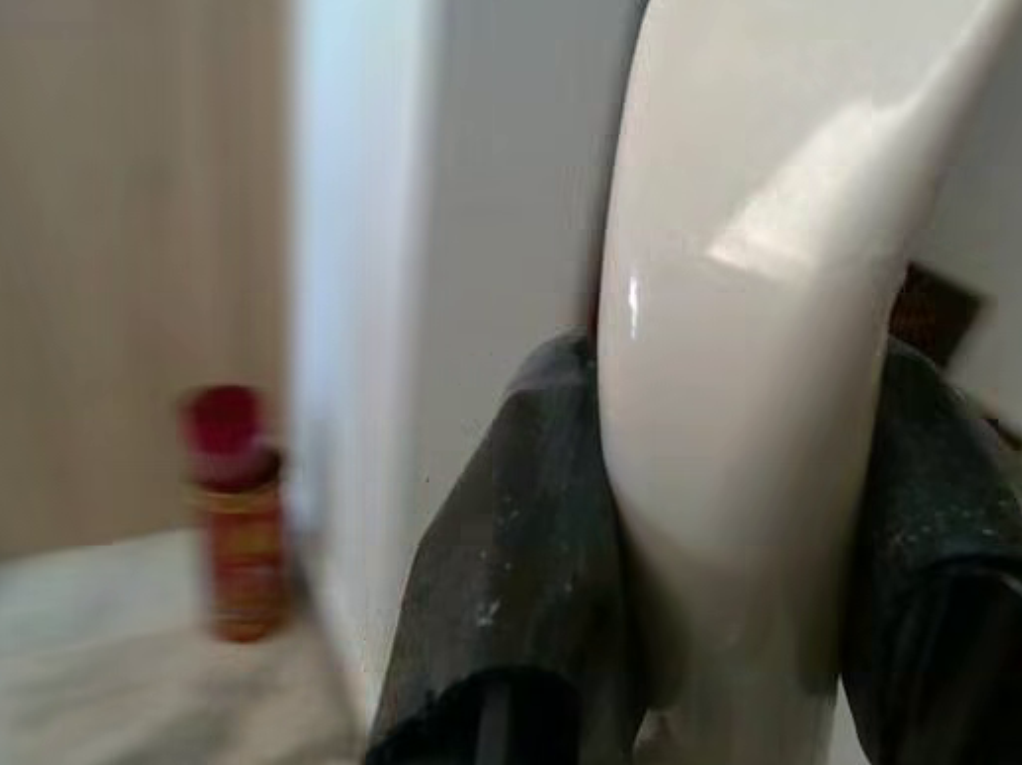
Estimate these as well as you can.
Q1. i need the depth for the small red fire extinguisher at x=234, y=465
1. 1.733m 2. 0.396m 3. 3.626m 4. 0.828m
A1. 4.

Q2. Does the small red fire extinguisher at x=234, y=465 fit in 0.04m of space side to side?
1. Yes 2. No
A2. 2.

